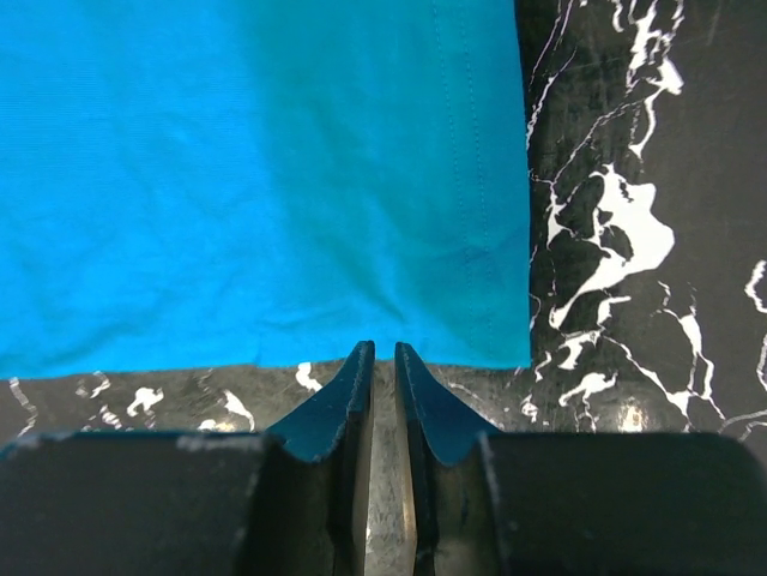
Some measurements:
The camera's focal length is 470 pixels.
Question: How far is the teal cloth at pixel (267, 183) displaced sideways from the gripper fingers? Roughly is fine. Tell me briefly.
Answer: Approximately 4 cm left.

Question: Tell me how much farther the gripper must advance to line up with the teal cloth at pixel (267, 183). Roughly is fine. Tell me briefly.
Answer: Close to 5 cm.

